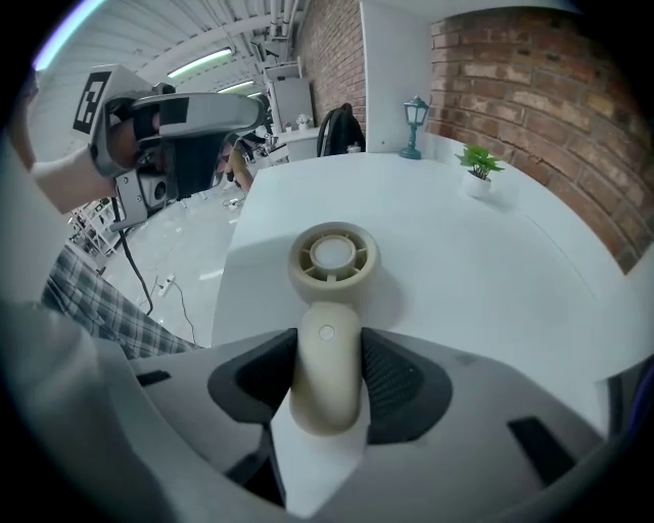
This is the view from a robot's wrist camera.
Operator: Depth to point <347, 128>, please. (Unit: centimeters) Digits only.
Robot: 73.5
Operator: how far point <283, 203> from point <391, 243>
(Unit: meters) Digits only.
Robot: 0.204
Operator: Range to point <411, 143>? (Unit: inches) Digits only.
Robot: 15.9
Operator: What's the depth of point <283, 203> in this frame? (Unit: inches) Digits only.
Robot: 10.9
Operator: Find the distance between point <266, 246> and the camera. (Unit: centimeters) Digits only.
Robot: 20.1
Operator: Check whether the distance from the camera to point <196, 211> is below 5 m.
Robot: Yes
